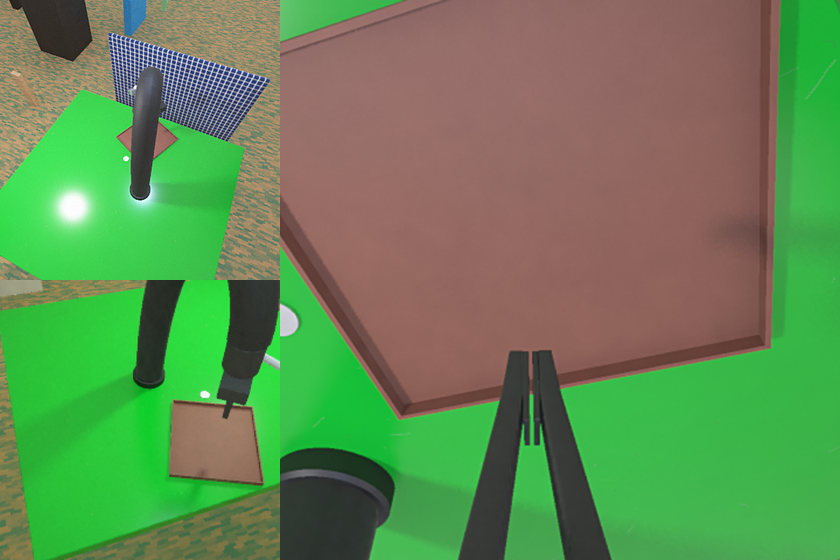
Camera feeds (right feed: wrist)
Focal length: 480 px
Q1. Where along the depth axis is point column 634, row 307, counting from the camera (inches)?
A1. Looking through the camera, point column 634, row 307 is about 10.4in away.

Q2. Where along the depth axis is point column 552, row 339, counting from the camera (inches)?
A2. Looking through the camera, point column 552, row 339 is about 10.8in away.

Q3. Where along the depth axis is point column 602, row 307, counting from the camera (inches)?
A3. Looking through the camera, point column 602, row 307 is about 10.4in away.

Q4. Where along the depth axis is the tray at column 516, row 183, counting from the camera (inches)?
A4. Looking through the camera, the tray at column 516, row 183 is about 8.6in away.

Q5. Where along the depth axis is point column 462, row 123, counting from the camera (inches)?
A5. Looking through the camera, point column 462, row 123 is about 7.9in away.

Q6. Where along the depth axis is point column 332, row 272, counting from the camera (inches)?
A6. Looking through the camera, point column 332, row 272 is about 9.4in away.

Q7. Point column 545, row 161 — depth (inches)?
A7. From the lens, point column 545, row 161 is about 8.4in away.

